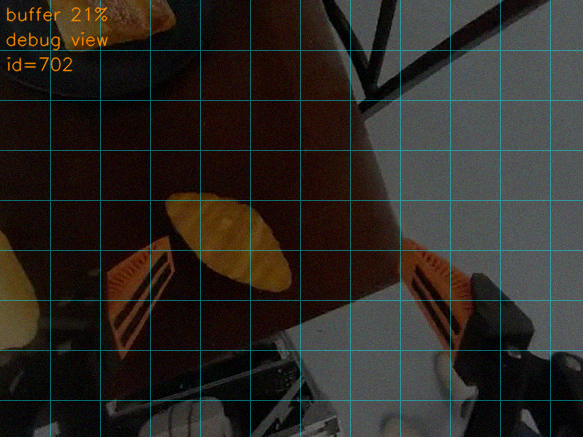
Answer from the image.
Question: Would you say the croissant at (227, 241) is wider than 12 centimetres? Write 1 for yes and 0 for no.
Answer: 0

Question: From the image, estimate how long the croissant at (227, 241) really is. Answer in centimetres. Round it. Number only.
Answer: 13

